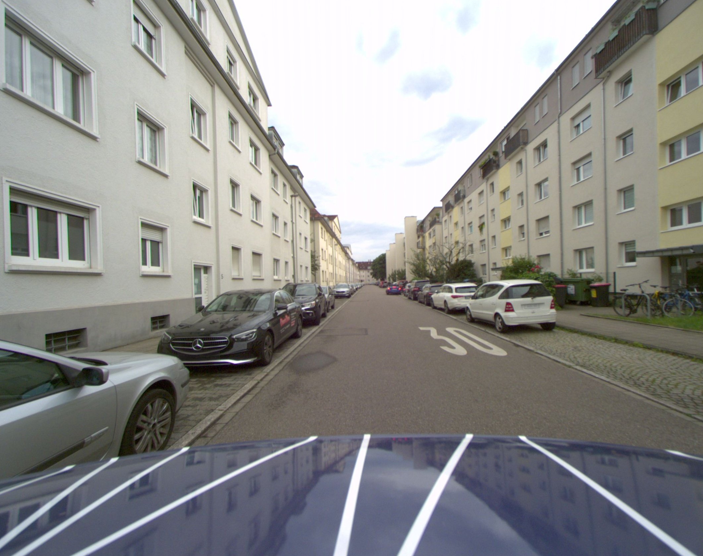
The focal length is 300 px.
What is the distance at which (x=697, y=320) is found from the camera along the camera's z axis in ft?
25.3

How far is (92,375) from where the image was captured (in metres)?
2.90

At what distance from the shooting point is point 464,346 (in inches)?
306

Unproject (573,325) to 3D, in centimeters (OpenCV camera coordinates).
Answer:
(732, 157, 955)

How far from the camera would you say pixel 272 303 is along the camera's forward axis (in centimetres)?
709

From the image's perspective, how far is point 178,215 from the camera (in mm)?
10243

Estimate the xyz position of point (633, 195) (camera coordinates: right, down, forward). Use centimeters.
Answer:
(1411, -411, 1444)

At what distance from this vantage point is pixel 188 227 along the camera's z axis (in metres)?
10.8

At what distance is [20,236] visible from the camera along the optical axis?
5.89 meters

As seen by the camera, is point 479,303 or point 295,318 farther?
point 479,303

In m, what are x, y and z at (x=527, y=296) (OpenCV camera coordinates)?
(6.01, 0.64, 10.01)

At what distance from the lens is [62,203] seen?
6.48 meters

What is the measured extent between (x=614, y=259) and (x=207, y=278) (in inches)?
779

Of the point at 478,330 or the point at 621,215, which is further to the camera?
the point at 621,215

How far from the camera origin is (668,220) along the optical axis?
496 inches

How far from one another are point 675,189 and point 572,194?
6519mm

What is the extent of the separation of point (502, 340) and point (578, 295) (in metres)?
8.54

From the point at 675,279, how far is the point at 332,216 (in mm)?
53686

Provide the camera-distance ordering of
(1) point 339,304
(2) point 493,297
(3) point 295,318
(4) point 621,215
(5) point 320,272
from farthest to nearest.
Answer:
1. (5) point 320,272
2. (1) point 339,304
3. (4) point 621,215
4. (2) point 493,297
5. (3) point 295,318

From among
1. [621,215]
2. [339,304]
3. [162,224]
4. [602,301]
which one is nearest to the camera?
[162,224]

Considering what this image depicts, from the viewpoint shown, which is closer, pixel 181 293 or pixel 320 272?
pixel 181 293

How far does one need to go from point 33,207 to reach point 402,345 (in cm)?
819

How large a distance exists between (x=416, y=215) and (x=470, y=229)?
3161 cm
